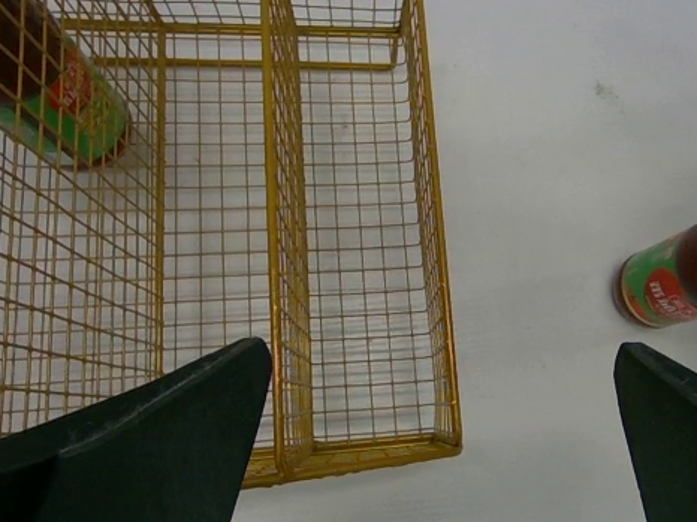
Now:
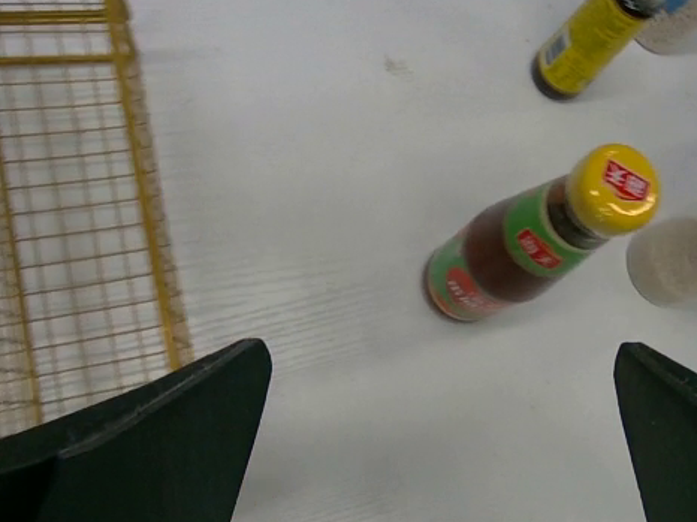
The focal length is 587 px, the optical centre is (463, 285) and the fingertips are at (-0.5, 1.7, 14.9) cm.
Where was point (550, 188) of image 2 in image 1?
out of view
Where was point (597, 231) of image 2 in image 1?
out of view
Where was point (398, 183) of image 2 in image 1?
[599, 193]
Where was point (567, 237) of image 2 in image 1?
out of view
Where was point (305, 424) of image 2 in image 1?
[497, 401]
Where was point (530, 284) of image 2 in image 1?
out of view
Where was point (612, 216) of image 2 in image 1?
out of view
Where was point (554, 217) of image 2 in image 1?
out of view
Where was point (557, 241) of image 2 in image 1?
out of view
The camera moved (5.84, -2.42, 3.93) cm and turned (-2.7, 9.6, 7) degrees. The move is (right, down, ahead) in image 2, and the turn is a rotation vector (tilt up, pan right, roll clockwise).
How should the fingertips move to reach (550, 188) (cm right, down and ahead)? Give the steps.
Same point in image 1: out of view, so can't triangulate
Estimated depth: about 23.1 cm
Right of the camera = (x - centre x) * depth / focal length = (550 - 463) * 23.1 / 587 = 3.4 cm
Down from the camera = (y - centre y) * depth / focal length = (188 - 285) * 23.1 / 587 = -3.8 cm
From the fingertips = (right, down, depth) - fingertips = (3.4, -3.8, 23.1) - (-0.5, 1.7, 14.9) = (3.9, -5.5, 8.2) cm
Would the fingertips close on that exact spot? no
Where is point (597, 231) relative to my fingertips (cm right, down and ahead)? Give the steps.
Same point in image 1: out of view, so can't triangulate
Estimated depth: about 21.0 cm
Right of the camera = (x - centre x) * depth / focal length = (597 - 463) * 21.0 / 587 = 4.8 cm
Down from the camera = (y - centre y) * depth / focal length = (231 - 285) * 21.0 / 587 = -1.9 cm
From the fingertips = (right, down, depth) - fingertips = (4.8, -1.9, 21.0) - (-0.5, 1.7, 14.9) = (5.3, -3.6, 6.1) cm
Would the fingertips close on that exact spot? no
